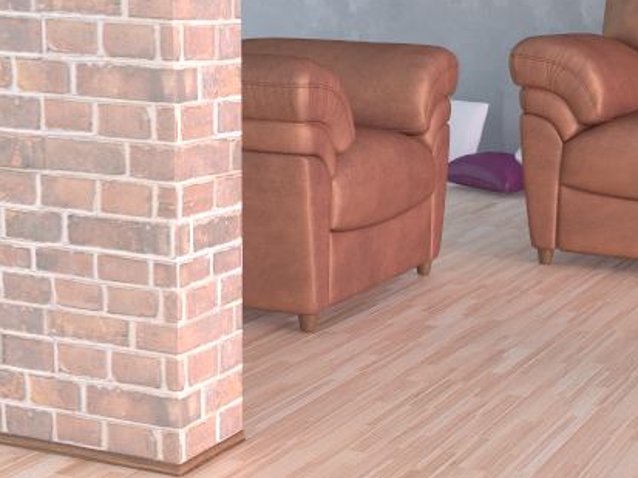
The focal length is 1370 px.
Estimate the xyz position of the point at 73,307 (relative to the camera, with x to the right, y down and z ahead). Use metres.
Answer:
(-0.40, 0.11, 2.31)

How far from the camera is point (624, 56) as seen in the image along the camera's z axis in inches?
163

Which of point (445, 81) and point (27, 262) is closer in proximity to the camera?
point (27, 262)

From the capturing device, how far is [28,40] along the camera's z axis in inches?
89.0

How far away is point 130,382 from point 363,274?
1.15 m

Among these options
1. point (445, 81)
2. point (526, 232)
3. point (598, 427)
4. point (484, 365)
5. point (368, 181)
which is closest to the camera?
point (598, 427)

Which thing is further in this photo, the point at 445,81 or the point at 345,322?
the point at 445,81

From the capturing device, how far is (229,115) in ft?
7.55

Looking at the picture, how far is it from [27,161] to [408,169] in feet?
4.48

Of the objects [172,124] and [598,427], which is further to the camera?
[598,427]

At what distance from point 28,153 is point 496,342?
124 centimetres

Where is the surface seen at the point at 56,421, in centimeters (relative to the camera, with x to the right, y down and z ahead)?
(-44, 31, 237)

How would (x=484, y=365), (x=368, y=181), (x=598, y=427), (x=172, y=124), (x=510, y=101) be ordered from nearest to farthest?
1. (x=172, y=124)
2. (x=598, y=427)
3. (x=484, y=365)
4. (x=368, y=181)
5. (x=510, y=101)

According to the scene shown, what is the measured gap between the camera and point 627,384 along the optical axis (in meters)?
2.78

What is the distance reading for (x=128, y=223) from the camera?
7.32 ft

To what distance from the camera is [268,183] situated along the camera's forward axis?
307 centimetres

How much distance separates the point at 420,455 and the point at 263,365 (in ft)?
2.05

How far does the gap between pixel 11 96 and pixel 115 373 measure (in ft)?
1.55

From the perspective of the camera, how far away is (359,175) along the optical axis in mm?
3227

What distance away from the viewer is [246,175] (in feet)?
10.1

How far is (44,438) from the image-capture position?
93.9 inches

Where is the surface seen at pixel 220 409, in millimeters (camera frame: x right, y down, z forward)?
(-167, 290, 2363)

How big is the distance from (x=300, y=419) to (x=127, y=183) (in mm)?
599
